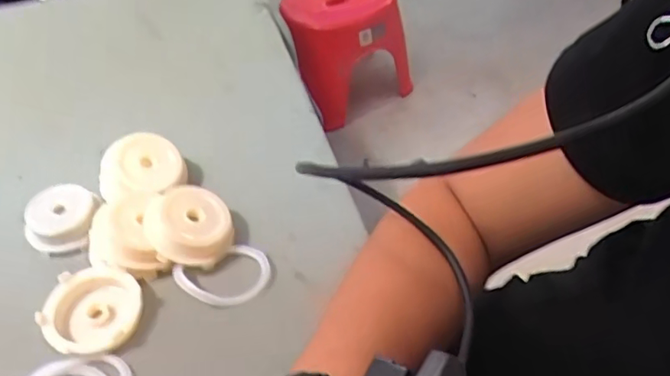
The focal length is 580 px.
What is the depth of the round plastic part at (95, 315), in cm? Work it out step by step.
Endpoints: (35, 313), (142, 313)
Physical size ~ 6.8 cm
Size in the image = 142 - 35 = 107 px
Distance = focal length * physical size / size in the image = 580 * 6.8 / 107 = 36.9 cm
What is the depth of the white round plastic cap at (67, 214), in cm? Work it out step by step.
Endpoints: (26, 206), (99, 206)
Physical size ~ 5.2 cm
Size in the image = 99 - 26 = 73 px
Distance = focal length * physical size / size in the image = 580 * 5.2 / 73 = 41.3 cm
